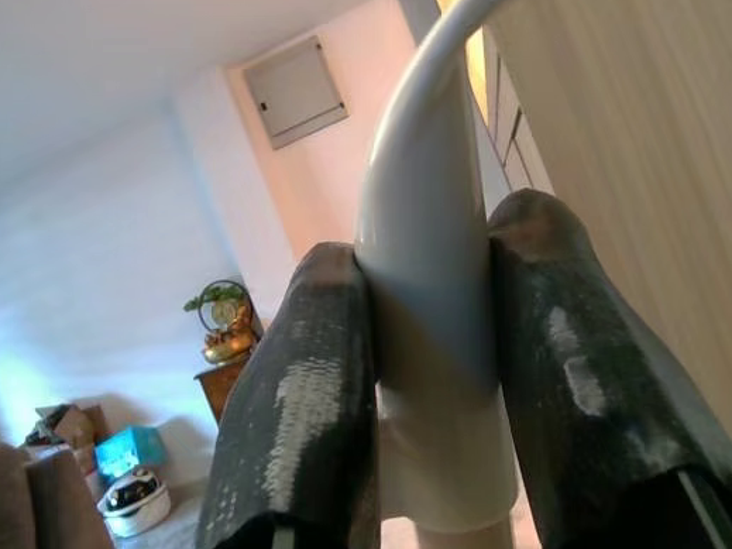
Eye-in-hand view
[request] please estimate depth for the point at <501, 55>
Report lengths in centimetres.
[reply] Estimated at 87.0cm.
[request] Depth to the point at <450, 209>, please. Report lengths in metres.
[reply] About 0.077m from the camera.
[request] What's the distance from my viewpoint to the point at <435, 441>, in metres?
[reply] It's 0.091m away.
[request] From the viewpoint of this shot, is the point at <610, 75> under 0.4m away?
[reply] No.
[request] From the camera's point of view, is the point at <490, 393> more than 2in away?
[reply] Yes.
